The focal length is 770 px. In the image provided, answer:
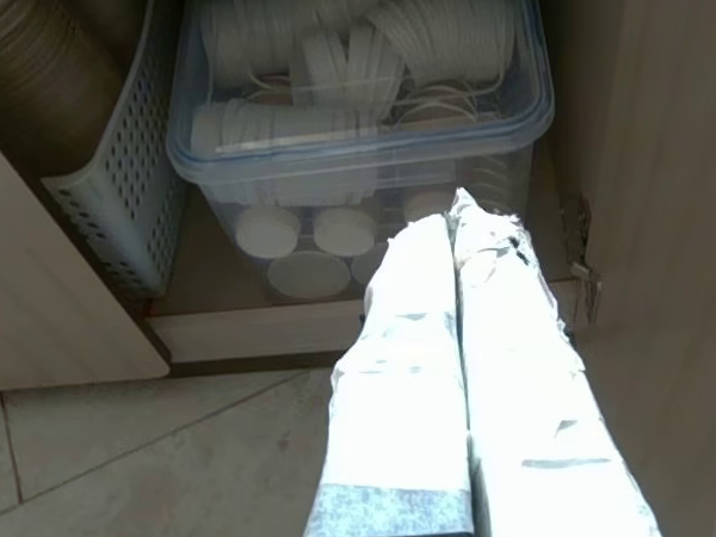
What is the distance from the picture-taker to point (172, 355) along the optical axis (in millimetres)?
791

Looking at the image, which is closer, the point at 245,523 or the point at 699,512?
the point at 699,512

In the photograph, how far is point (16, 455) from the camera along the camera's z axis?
0.831m

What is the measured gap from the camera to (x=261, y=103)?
655 millimetres

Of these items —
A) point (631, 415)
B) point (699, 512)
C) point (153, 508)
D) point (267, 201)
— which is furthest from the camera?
point (153, 508)

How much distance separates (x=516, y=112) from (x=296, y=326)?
1.034 feet

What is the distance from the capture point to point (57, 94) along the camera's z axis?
2.131ft

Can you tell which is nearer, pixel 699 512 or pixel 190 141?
pixel 699 512

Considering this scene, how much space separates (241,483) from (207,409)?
0.314 ft

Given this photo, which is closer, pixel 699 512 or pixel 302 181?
pixel 699 512

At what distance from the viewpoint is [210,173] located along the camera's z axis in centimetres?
60.0

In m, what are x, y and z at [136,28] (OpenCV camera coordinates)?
(-0.210, -0.229, 0.740)

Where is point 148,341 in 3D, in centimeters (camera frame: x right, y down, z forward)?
(-19.9, 7.0, 73.8)

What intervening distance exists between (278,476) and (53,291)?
28.4cm

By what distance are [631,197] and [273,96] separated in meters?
0.322

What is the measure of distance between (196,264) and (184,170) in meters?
0.236

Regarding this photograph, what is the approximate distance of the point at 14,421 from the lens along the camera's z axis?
854mm

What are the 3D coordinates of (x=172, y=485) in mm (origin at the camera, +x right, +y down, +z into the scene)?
(-188, 221, 784)

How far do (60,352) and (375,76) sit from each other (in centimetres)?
40.3

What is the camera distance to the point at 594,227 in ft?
1.929

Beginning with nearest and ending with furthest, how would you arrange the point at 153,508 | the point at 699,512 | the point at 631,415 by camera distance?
the point at 699,512
the point at 631,415
the point at 153,508

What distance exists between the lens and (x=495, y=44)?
68.2 cm

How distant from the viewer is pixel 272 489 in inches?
30.13
